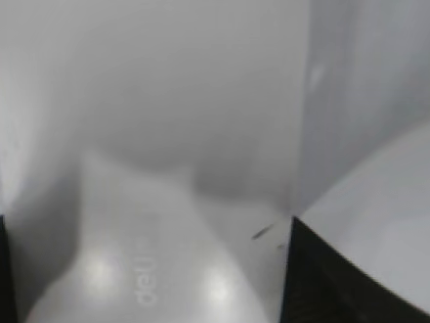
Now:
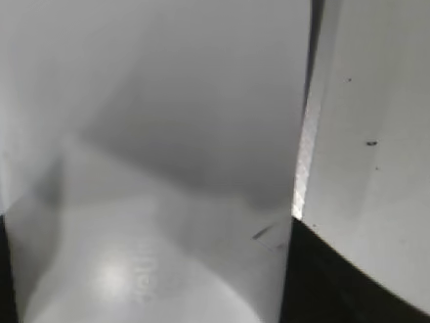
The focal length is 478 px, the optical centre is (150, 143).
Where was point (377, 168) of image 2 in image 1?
out of view
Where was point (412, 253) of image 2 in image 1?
out of view
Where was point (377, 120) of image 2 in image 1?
out of view
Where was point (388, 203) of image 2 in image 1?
out of view
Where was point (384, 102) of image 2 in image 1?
out of view
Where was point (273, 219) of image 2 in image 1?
moved
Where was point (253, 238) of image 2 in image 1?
moved
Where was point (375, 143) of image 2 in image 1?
out of view
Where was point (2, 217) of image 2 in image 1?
on the gripper
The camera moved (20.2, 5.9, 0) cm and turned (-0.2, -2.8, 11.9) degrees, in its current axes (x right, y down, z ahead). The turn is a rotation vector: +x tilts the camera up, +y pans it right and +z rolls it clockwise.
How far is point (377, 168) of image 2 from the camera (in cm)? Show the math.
In image 1: out of view, so can't triangulate
Depth ≈ 15.7 cm
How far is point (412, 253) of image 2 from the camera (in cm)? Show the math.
In image 1: out of view, so can't triangulate
Depth ≈ 17.0 cm
